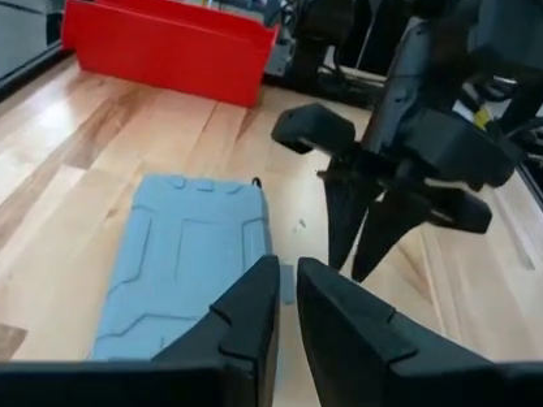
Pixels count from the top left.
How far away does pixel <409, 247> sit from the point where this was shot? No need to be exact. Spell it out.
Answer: Four hundred sixty-four millimetres
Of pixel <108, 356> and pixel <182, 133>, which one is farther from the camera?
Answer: Pixel <182, 133>
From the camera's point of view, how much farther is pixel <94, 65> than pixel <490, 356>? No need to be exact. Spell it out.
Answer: Two hundred thirty-four millimetres
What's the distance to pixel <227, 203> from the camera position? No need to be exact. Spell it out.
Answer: Three hundred sixty-nine millimetres
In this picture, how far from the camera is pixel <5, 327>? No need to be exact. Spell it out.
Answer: Two hundred ninety-three millimetres
